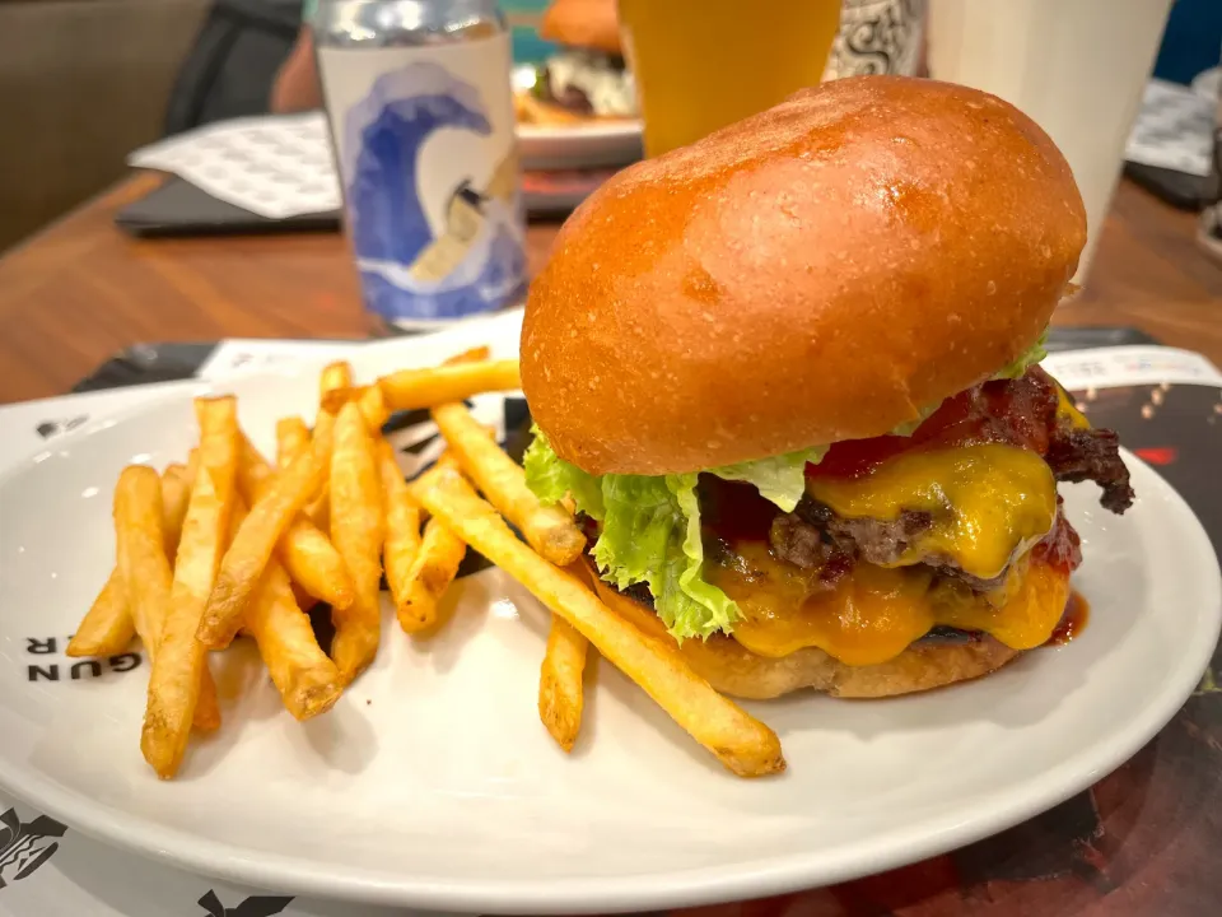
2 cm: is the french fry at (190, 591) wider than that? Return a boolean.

False

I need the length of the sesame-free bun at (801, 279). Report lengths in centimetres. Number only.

10.8

